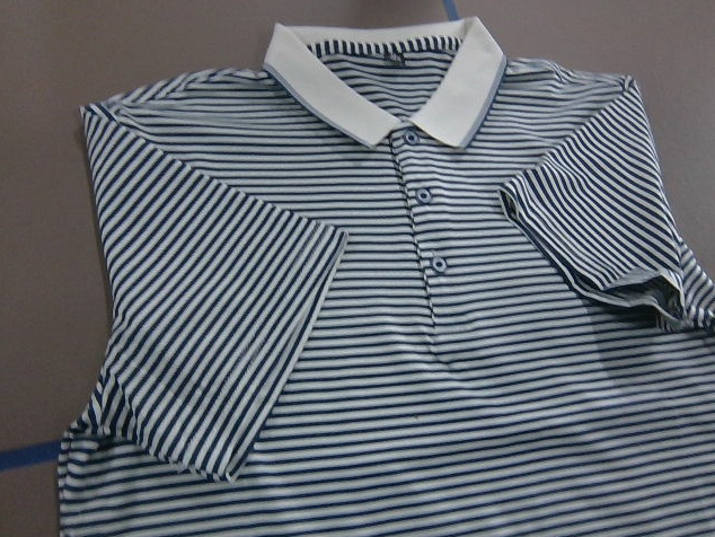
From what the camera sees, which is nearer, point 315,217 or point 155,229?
point 155,229

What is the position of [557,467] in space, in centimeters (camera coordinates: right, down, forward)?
(11.7, 11.7, 30.6)

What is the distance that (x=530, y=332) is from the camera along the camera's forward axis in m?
0.335

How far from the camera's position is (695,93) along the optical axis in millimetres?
460

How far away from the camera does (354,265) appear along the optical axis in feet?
1.091

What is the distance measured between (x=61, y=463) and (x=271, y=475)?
10.5 cm

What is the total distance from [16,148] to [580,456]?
1.282ft

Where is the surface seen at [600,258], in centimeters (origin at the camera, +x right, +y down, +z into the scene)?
(16.8, -0.7, 36.2)

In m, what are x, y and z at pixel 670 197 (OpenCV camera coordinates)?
(0.244, -0.055, 0.408)

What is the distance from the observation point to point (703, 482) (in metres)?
0.318

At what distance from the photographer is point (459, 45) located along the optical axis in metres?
0.415

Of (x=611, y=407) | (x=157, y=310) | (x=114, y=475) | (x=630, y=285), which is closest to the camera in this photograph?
(x=114, y=475)

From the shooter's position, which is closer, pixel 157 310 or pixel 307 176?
pixel 157 310

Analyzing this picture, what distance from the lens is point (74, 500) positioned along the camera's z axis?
0.258m

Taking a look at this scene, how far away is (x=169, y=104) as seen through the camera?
1.152 ft

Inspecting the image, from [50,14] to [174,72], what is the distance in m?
0.096

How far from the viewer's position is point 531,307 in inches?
13.46

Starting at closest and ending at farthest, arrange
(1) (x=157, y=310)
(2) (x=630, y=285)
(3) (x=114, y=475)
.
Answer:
(3) (x=114, y=475), (1) (x=157, y=310), (2) (x=630, y=285)

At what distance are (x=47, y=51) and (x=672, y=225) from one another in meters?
0.451

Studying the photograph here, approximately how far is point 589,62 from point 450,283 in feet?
0.844

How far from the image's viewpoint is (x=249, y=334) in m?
0.304

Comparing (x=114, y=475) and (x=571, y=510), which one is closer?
(x=114, y=475)
